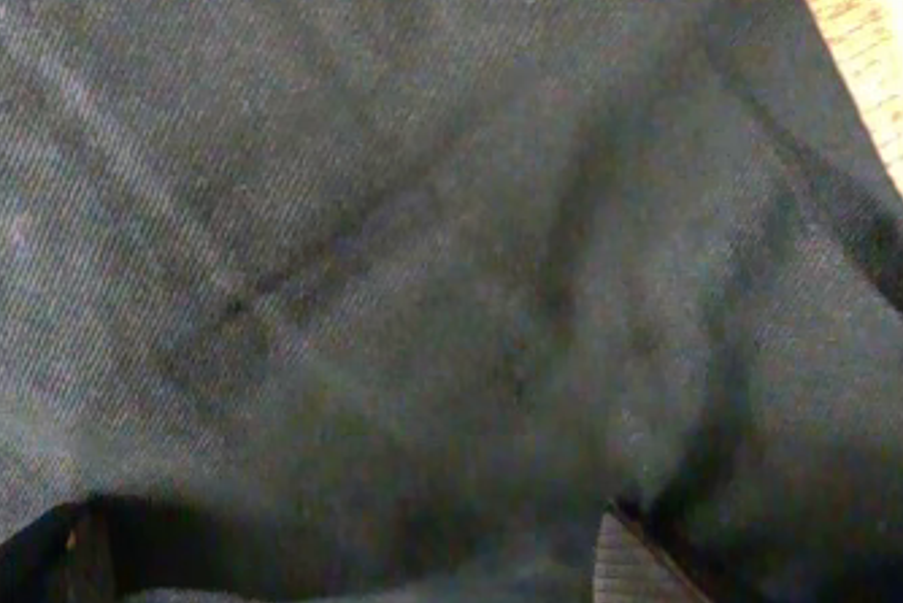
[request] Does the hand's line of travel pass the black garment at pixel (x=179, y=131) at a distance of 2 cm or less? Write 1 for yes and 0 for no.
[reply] 0
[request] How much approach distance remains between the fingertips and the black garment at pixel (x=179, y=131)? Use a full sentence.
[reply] The forward distance from the fingertips along the gripper's axis to the black garment at pixel (x=179, y=131) is 1.6 cm.
